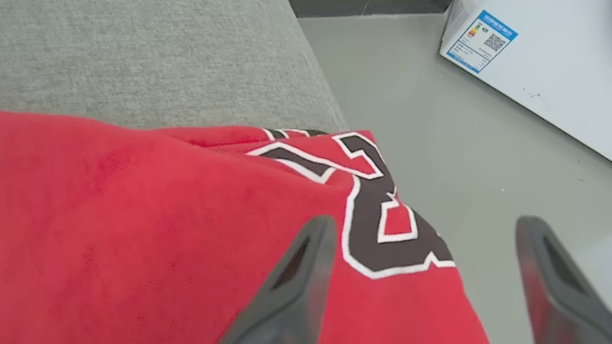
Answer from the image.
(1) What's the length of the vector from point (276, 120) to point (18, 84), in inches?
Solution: 3.5 inches
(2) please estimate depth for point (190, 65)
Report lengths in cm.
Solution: 21.0 centimeters
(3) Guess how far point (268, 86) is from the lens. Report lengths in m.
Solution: 0.221 meters
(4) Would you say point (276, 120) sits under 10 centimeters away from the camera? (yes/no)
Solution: no
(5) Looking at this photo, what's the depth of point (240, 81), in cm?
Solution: 21.5 centimeters
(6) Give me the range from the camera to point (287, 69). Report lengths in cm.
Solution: 23.0 centimeters
